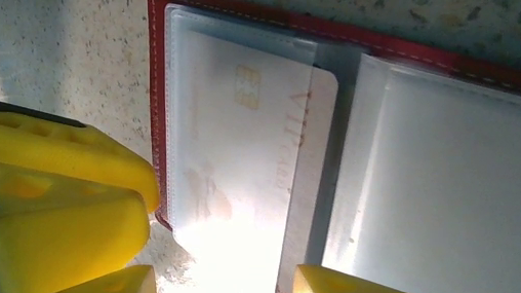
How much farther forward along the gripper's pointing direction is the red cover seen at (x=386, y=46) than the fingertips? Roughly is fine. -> 0.02 meters
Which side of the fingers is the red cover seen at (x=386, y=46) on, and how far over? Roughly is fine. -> Right: 0.04 meters
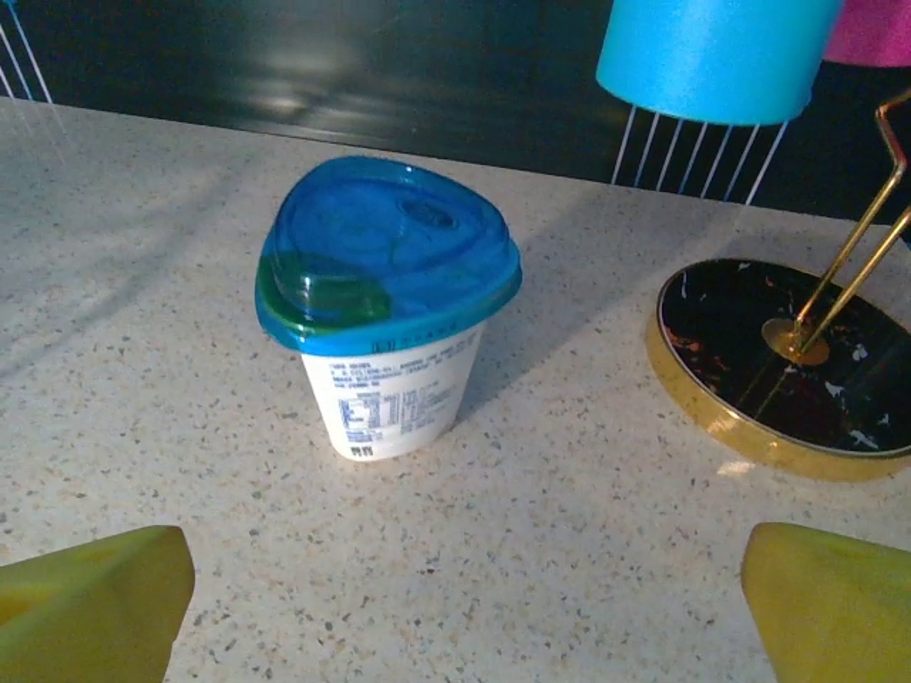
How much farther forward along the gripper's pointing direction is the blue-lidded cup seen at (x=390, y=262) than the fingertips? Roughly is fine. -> 0.12 meters
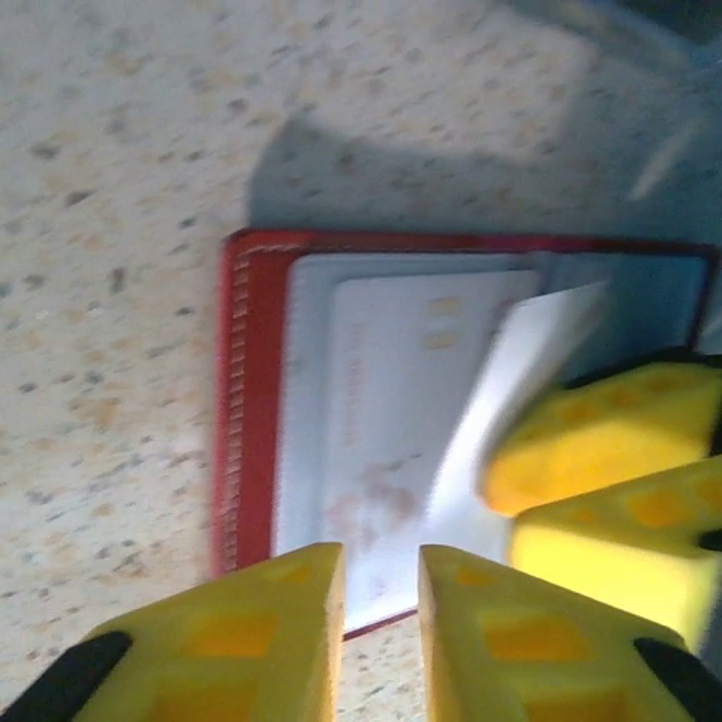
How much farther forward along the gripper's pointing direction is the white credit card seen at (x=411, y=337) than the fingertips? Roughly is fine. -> 0.05 meters
